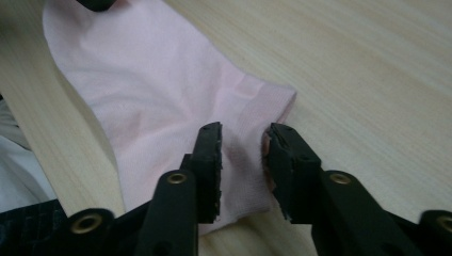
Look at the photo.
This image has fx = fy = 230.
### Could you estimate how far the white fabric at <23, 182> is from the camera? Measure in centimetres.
It's about 16.9 cm away.

